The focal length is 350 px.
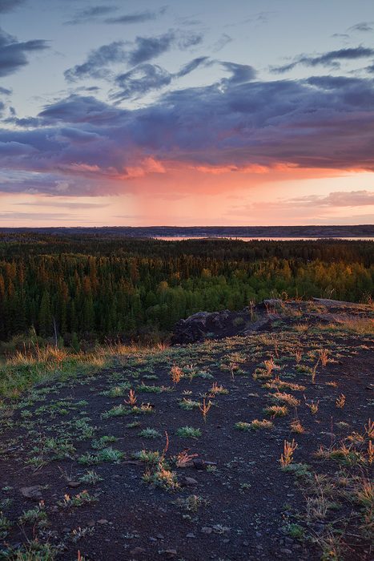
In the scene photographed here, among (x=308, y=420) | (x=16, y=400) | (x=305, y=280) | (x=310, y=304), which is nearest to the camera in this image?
(x=308, y=420)

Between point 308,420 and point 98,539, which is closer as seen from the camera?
point 98,539

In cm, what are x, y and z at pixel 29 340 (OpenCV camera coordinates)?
(-2748, 1039, 6103)

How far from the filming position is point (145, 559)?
396 cm

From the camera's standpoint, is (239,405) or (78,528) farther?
(239,405)

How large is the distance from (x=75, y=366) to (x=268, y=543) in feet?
35.6

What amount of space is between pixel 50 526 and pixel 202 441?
3.09 meters

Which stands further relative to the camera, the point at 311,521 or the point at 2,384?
the point at 2,384

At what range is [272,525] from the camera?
14.7 ft

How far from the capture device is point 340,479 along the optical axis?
517 centimetres

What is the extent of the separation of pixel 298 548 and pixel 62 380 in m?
9.18

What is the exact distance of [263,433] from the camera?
23.1 ft

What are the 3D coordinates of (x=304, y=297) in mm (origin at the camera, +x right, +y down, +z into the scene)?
(16149, 2362, 48062)

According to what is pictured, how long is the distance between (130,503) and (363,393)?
22.0ft

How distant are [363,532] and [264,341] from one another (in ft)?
34.0

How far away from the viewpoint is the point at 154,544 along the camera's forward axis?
4.18 meters

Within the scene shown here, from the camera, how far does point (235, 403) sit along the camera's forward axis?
8.60 meters

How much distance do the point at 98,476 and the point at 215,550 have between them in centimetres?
220

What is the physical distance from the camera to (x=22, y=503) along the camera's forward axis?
4848 mm

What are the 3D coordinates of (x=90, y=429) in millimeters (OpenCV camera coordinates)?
(-2000, 3082, 7230)

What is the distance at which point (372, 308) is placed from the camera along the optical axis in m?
21.2

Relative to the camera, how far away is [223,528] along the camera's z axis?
4.42 meters

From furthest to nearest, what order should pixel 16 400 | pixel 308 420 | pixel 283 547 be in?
pixel 16 400, pixel 308 420, pixel 283 547
